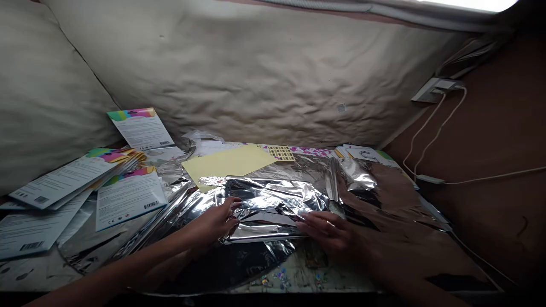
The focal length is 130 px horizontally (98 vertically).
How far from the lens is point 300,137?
2.106 ft

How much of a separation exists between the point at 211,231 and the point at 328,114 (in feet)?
1.987

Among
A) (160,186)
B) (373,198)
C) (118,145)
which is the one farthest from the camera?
(118,145)

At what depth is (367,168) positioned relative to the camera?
0.535 m

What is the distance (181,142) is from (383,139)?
98.3 cm

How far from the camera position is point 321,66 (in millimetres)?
402

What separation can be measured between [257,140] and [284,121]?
0.592ft

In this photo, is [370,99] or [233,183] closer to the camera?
[233,183]

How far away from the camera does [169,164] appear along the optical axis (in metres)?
0.490

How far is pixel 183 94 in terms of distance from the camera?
478 millimetres

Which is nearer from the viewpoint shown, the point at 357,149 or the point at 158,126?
the point at 158,126

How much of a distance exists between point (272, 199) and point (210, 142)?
1.432 ft

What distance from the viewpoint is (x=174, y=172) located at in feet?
1.510

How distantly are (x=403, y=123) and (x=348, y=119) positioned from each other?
25.2 cm

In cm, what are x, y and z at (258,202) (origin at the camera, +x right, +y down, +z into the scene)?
(-2.6, 19.4, 40.0)

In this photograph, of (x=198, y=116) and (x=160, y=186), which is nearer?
(x=160, y=186)

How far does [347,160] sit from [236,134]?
52.2 cm

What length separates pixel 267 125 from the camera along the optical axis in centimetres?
58.6

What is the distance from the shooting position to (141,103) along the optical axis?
1.632 feet

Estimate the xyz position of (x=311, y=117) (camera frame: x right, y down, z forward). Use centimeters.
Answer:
(18.3, -19.3, 54.8)

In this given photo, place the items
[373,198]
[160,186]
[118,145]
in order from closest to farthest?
[160,186], [373,198], [118,145]

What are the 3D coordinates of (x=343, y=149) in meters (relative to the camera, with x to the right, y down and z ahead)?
(0.367, -0.023, 0.638)

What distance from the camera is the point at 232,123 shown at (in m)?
0.577
